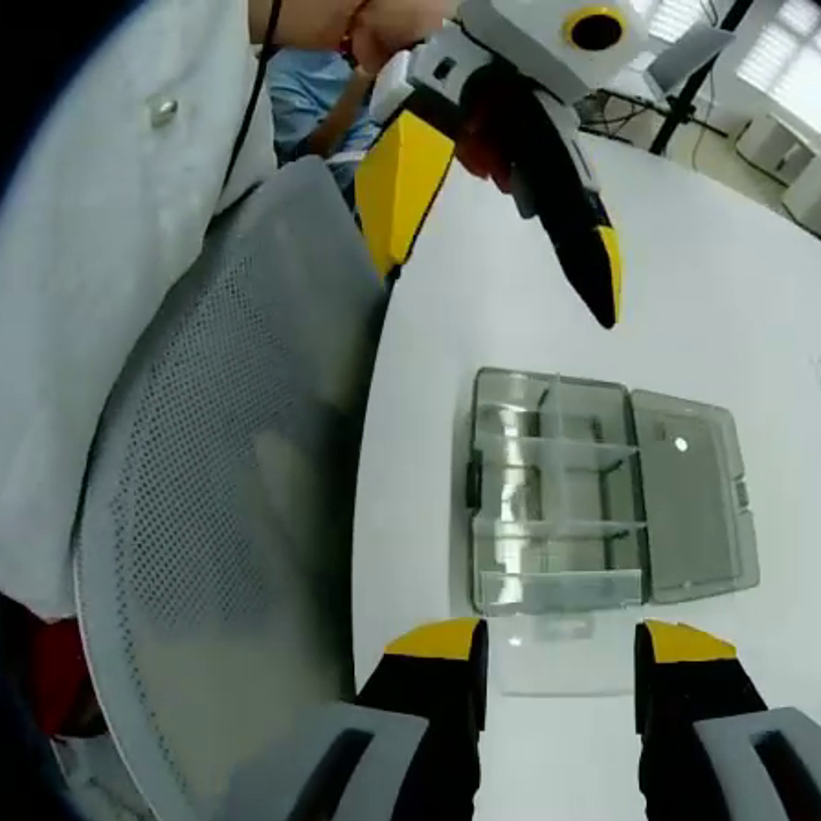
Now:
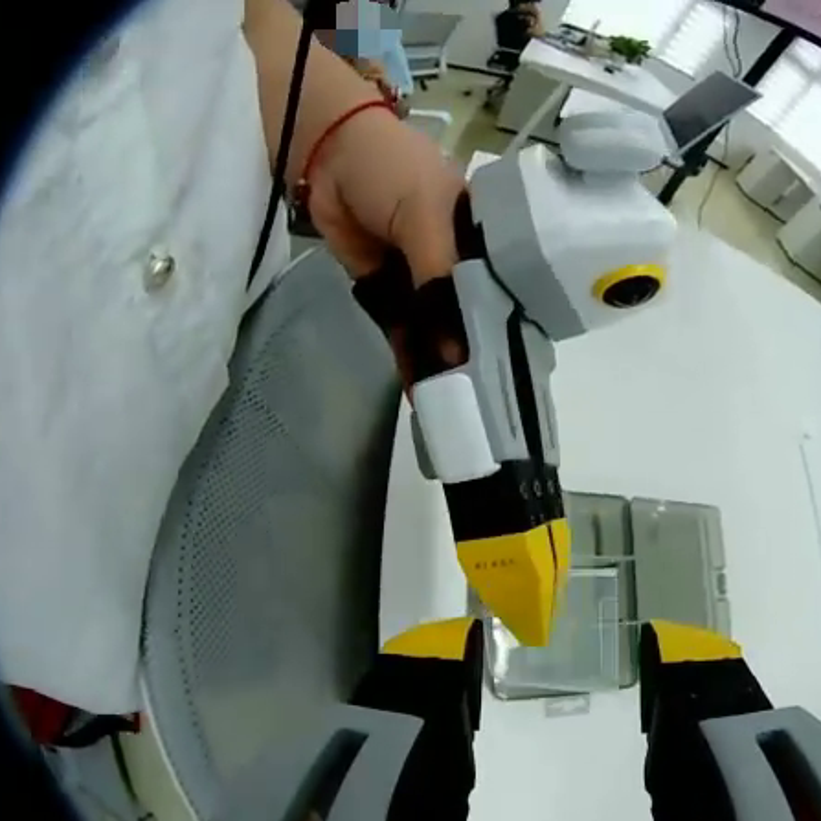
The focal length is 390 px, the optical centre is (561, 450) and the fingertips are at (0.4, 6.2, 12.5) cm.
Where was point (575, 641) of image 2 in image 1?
[576, 545]
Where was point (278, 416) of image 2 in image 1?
[256, 312]
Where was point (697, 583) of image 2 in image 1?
[713, 490]
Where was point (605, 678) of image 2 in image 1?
[609, 595]
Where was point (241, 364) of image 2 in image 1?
[215, 252]
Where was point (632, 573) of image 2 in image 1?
[638, 467]
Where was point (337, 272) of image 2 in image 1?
[319, 180]
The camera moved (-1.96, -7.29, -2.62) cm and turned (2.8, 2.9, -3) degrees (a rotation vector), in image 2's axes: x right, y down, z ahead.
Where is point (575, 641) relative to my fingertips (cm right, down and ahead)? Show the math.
In image 1: (576, 545)
Lens distortion: too large to triangulate
Estimated depth ≈ 30.1 cm
Right of the camera ≈ 1.2 cm
Down from the camera ≈ 16.2 cm
Offset = (right, down, depth) - fingertips = (1.2, 16.2, 30.1) - (0.4, 6.2, 12.5) = (0.8, 10.0, 17.6) cm
Would closing now pinch that exact spot? no
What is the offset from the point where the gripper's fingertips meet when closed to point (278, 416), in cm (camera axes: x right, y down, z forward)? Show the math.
In image 1: (256, 312)
Lens distortion: too large to triangulate
Estimated depth ≈ 19.6 cm
Right of the camera ≈ -17.7 cm
Down from the camera ≈ -2.1 cm
Offset = (right, down, depth) - fingertips = (-17.7, -2.1, 19.6) - (0.4, 6.2, 12.5) = (-18.1, -8.3, 7.1) cm
Would closing now pinch that exact spot? no
